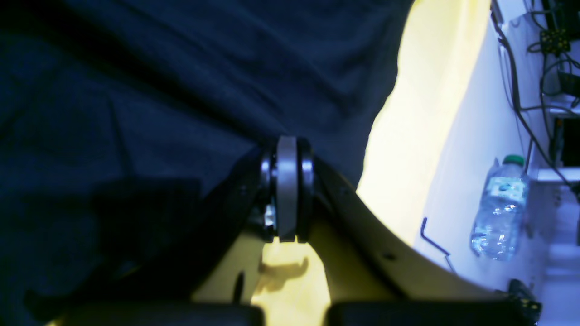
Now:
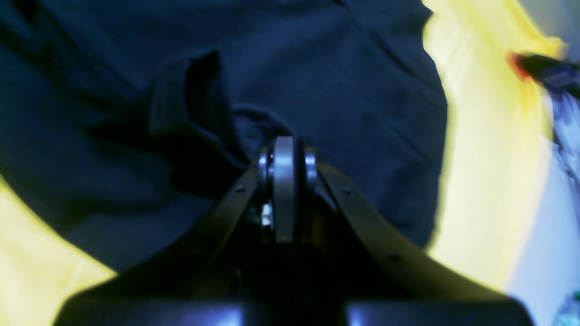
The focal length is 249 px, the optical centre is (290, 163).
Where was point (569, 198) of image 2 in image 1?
[501, 67]
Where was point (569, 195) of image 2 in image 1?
[501, 64]
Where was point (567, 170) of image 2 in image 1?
[502, 38]
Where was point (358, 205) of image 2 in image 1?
on the gripper
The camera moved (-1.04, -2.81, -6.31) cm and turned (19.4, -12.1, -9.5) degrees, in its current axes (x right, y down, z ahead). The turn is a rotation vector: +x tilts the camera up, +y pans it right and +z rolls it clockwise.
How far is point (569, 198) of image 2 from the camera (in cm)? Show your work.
Match in image 1: (501, 67)
Lens distortion: too large to triangulate
Estimated depth: about 52.1 cm
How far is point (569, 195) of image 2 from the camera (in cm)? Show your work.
Match in image 1: (501, 64)
Lens distortion: too large to triangulate
Estimated depth: about 52.4 cm
